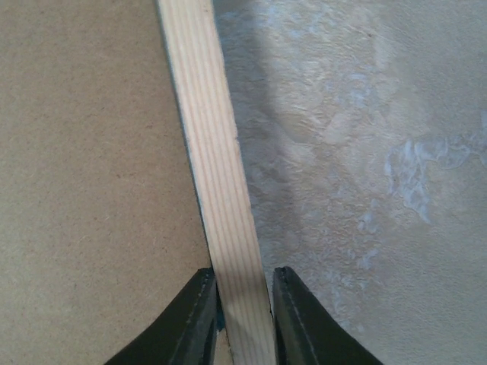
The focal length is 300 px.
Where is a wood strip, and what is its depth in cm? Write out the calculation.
Pixel: (186, 19)
Edge pixels: (196, 186), (244, 176)
Apparent size = √((244 − 196)² + (186 − 176)²) = 49 px
Real size ≈ 1.4 cm
Depth = focal length × real size / apparent size = 300 × 1.4 / 49 = 8.6 cm
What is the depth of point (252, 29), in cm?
10.1
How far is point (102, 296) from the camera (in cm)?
10.1
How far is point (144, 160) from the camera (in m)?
0.099
